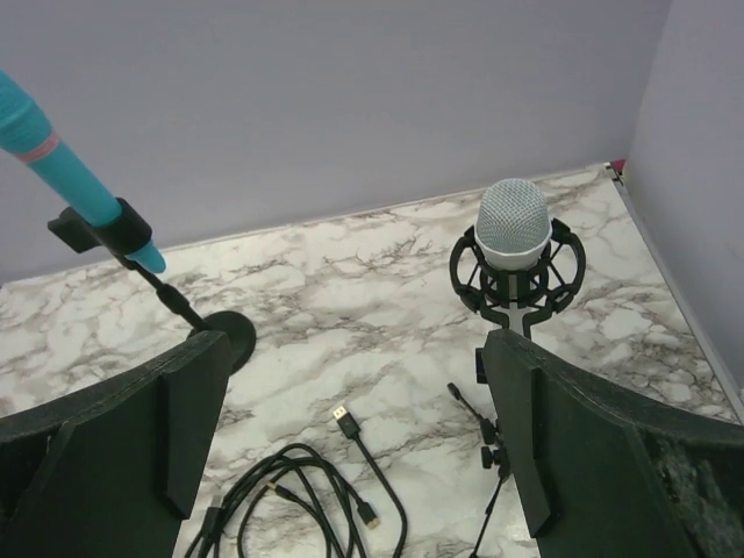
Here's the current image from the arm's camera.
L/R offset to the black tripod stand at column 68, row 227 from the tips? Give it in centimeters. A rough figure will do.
29 cm to the left
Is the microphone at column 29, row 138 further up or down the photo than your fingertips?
up
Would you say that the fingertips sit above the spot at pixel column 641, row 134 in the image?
no
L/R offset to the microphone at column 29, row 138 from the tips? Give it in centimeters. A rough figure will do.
26 cm to the left
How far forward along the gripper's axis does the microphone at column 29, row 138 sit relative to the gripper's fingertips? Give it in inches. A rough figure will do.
9 in
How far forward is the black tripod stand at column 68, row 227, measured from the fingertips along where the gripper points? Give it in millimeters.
249 mm
